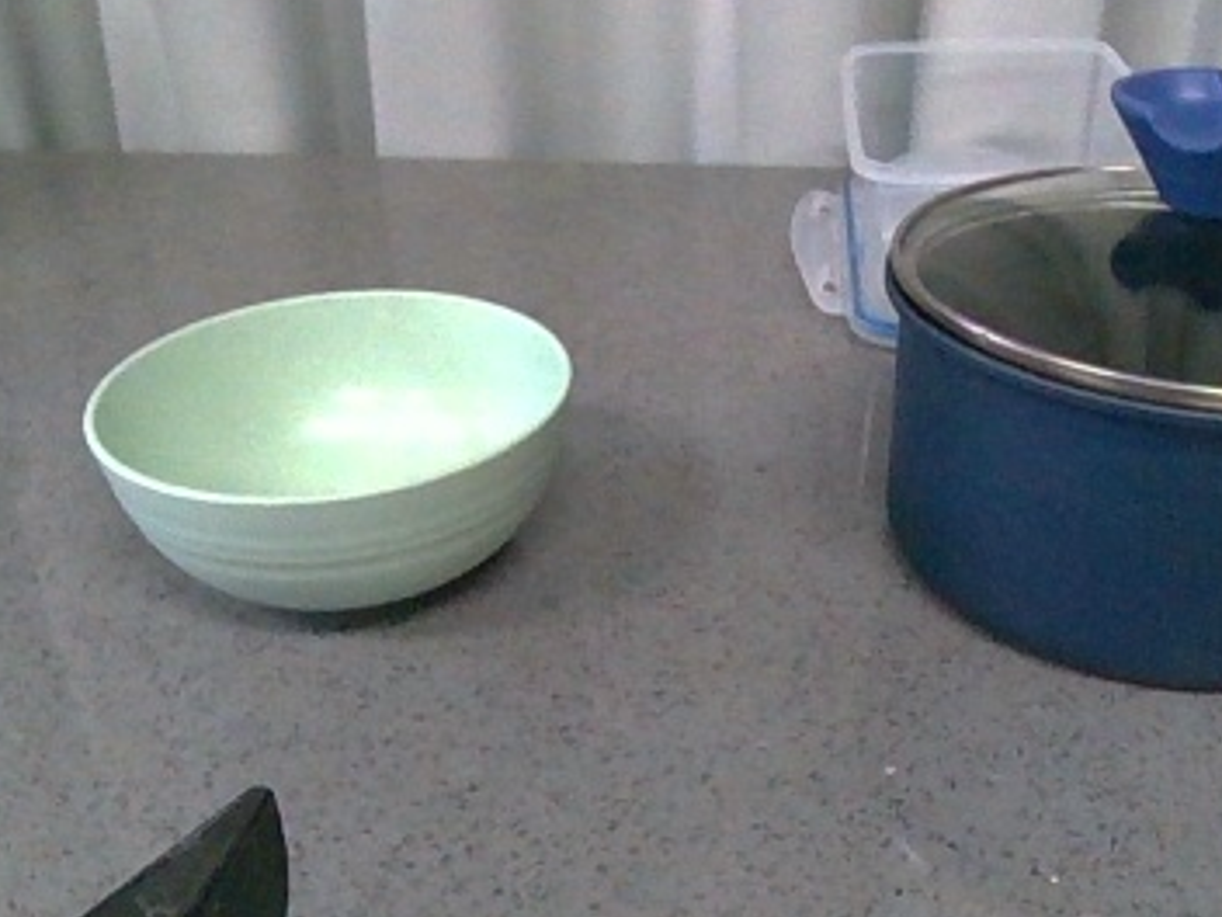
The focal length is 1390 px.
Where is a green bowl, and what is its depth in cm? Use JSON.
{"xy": [331, 449], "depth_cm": 44.9}
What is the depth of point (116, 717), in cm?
35.4
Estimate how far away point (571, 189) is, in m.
0.72
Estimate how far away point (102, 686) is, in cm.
36.5
